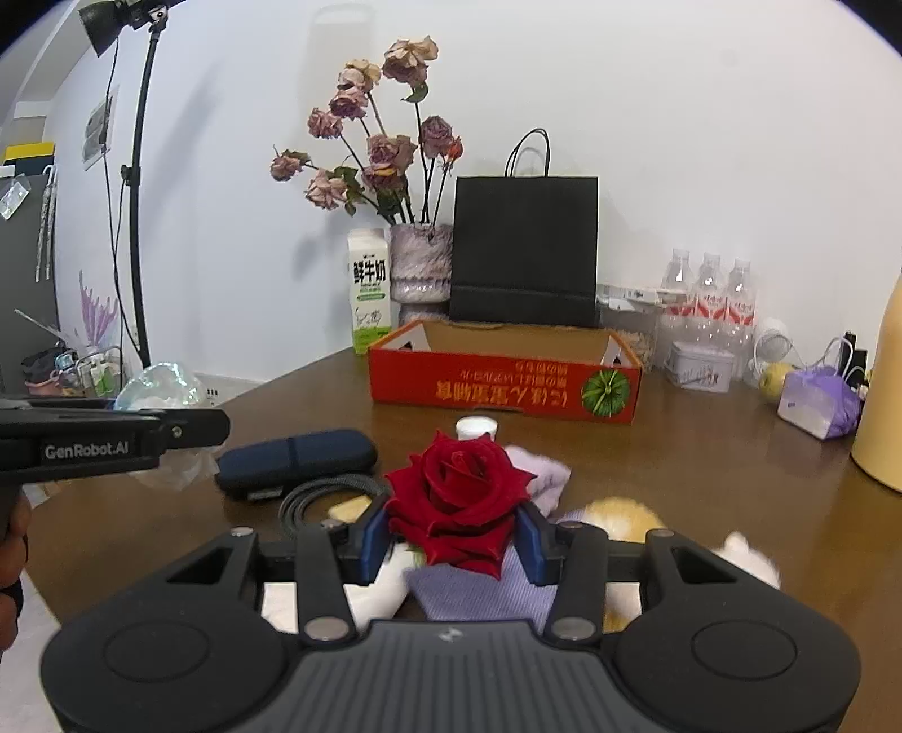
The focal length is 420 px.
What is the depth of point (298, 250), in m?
0.934
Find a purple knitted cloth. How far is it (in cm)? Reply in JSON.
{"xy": [449, 594], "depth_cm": 21.9}
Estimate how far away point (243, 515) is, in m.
0.295
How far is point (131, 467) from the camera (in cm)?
11.3
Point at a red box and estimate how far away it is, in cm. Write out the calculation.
Location: (534, 370)
Opposite edges: (367, 356), (640, 379)
Apparent size = sqrt((640 - 367)^2 + (379 - 356)^2) = 274 px
Actual size: about 32.3 cm
Distance = focal length * actual size / apparent size = 420 * 32.3 / 274 = 49.5 cm
